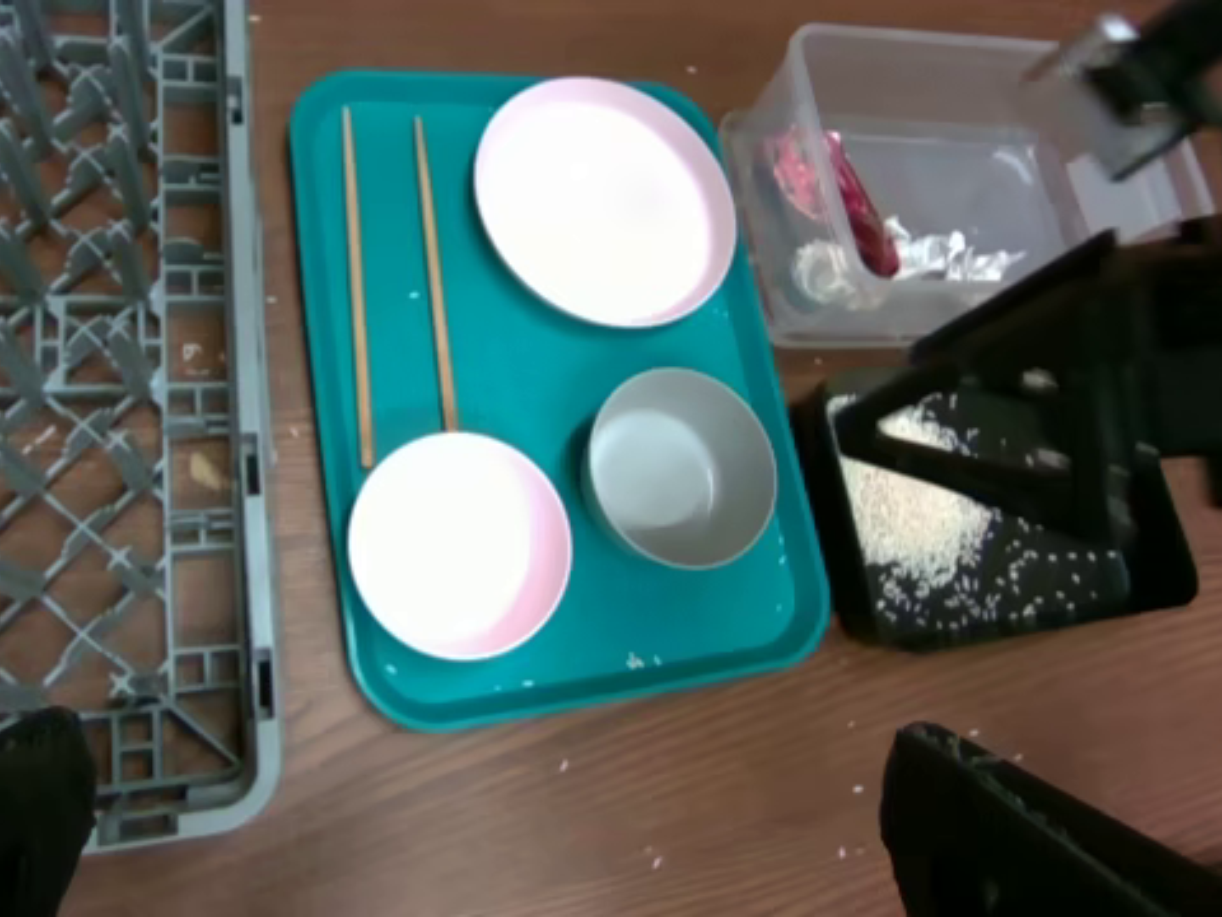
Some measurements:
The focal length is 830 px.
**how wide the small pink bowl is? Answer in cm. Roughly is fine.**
12

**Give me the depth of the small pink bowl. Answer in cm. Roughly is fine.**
47

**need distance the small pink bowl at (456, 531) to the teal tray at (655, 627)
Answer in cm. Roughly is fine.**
14

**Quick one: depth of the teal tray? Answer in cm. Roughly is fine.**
50

